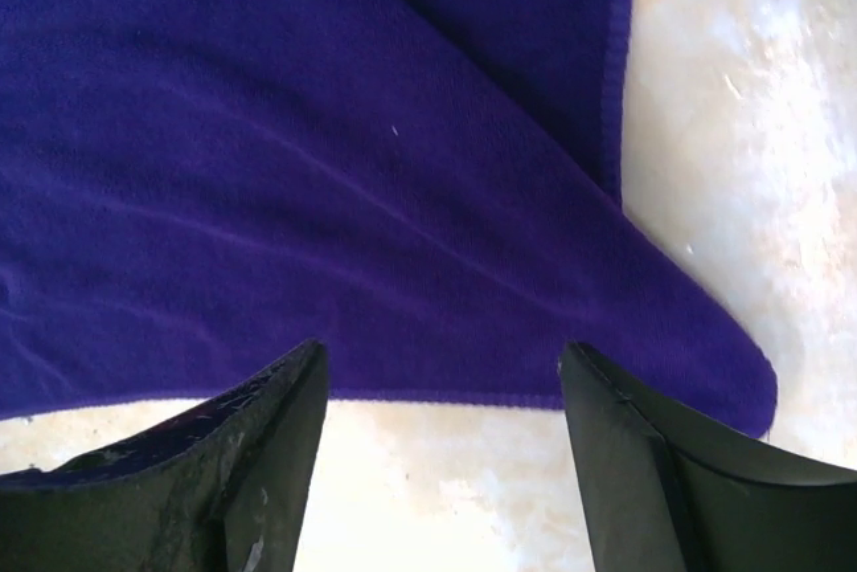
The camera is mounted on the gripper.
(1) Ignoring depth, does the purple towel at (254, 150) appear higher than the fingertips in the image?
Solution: Yes
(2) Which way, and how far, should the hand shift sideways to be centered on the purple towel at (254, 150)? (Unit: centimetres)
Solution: Left: 7.3 centimetres
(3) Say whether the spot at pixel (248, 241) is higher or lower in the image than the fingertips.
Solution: Higher
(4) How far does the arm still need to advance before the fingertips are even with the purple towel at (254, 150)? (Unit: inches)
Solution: Approximately 3.5 inches
